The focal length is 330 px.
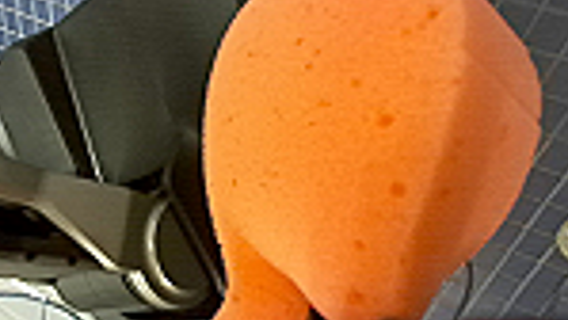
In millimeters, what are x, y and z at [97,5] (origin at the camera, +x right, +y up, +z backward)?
(-236, 195, -420)

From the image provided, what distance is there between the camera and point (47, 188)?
0.273 metres

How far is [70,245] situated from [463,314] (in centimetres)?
70.6

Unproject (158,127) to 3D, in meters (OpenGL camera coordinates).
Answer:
(-0.168, 0.043, -0.445)

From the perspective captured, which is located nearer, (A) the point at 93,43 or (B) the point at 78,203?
(B) the point at 78,203

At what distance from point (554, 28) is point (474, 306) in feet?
1.682

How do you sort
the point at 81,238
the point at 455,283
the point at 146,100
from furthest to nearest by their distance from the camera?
the point at 455,283
the point at 146,100
the point at 81,238

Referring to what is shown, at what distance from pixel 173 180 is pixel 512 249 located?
23.23 inches

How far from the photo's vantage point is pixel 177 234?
0.338 metres

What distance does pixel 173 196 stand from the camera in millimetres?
340

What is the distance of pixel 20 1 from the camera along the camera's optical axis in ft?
2.446

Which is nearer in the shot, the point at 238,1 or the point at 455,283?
the point at 238,1

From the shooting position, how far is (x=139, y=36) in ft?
1.209

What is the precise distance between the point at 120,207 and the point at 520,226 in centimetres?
61.9

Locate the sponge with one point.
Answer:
(375, 154)

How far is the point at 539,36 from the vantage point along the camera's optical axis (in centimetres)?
45.9

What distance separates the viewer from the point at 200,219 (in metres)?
0.346

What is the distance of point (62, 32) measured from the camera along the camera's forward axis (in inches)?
18.01
